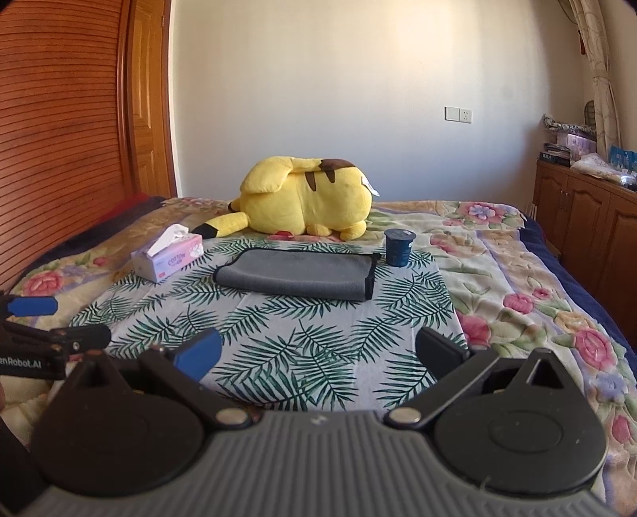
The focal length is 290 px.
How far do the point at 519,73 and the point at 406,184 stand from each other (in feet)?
3.643

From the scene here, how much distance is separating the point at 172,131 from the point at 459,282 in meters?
2.067

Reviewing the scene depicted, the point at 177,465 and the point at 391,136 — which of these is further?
the point at 391,136

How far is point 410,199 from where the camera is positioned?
176.1 cm

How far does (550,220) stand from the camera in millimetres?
1346

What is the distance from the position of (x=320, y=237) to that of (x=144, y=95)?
166.2 centimetres

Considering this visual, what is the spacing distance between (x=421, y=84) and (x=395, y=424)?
1.849 metres

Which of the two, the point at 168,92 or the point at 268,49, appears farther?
the point at 168,92

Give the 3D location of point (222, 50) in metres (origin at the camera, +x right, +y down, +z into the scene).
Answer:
(-0.646, -1.405, 1.523)

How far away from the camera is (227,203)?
113.8cm

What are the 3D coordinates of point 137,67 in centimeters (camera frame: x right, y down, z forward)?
(-116.5, -123.3, 130.9)

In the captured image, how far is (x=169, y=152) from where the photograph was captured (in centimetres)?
181.6

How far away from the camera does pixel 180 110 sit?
5.759ft

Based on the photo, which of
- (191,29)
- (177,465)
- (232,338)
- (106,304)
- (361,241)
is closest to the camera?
(177,465)

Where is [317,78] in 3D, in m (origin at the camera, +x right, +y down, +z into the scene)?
(-0.015, -1.100, 1.541)

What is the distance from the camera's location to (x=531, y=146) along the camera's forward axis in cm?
142.0

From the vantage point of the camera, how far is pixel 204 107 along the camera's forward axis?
1.724m

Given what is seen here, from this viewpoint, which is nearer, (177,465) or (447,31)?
(177,465)

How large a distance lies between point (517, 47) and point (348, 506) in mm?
2164

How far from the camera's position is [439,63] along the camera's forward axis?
135.6 cm

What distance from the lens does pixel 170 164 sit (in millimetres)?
1862

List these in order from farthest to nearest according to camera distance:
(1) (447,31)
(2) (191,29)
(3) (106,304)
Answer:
(2) (191,29) > (1) (447,31) > (3) (106,304)

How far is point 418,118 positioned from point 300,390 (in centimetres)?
168.6
